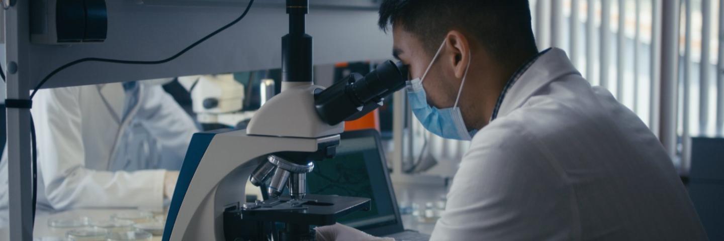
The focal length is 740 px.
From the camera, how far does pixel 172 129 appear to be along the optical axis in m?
2.96

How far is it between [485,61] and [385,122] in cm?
224

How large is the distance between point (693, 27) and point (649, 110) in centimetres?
39

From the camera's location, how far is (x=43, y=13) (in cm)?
96

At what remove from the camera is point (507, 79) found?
3.37ft

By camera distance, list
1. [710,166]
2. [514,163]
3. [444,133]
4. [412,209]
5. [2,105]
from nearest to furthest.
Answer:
1. [514,163]
2. [444,133]
3. [2,105]
4. [412,209]
5. [710,166]

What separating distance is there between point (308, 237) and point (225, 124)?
163 cm

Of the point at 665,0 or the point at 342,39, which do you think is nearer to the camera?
the point at 342,39

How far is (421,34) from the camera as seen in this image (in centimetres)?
107

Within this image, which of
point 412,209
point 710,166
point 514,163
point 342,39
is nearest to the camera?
point 514,163

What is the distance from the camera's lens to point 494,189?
84 cm

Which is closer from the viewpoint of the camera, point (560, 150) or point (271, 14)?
point (560, 150)

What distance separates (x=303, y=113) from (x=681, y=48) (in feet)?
8.59

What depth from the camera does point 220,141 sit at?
1.06 meters

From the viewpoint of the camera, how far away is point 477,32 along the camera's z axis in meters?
1.02

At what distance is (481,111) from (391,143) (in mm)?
1989

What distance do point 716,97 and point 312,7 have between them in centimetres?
218

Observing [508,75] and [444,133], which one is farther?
[444,133]

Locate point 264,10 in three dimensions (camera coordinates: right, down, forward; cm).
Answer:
(-20, -22, 151)

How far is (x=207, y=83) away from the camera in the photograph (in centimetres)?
257

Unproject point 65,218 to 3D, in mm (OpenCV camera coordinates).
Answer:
(-780, 257, 1944)

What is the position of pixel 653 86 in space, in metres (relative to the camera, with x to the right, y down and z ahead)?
(1.26, -0.15, 3.18)

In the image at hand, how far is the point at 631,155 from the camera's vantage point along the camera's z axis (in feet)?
3.03
